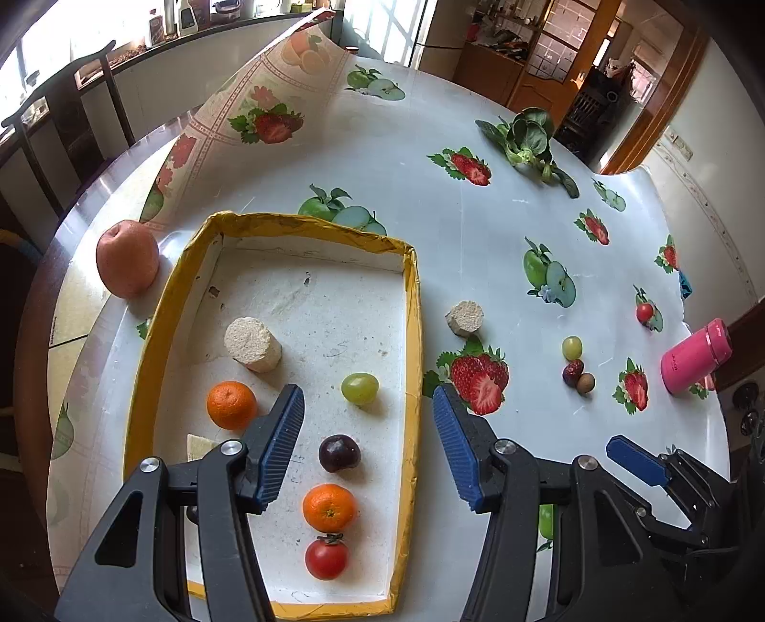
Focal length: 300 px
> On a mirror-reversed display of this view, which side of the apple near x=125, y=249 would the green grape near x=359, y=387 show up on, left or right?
Left.
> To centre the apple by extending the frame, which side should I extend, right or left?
Left.
